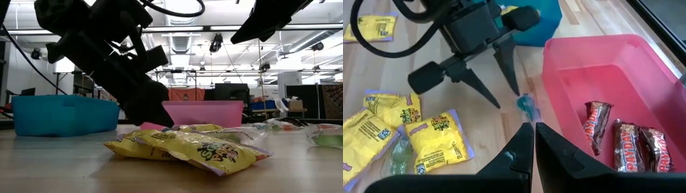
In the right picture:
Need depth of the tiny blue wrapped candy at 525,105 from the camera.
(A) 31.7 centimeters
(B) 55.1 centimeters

A

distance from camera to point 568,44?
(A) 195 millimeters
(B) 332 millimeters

B

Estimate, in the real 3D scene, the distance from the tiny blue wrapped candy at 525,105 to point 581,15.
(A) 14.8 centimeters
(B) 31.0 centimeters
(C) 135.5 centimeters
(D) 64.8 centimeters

B

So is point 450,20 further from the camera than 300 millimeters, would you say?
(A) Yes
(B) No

B

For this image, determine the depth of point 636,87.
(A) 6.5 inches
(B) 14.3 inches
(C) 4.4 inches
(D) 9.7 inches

B

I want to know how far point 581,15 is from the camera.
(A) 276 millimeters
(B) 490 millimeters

B

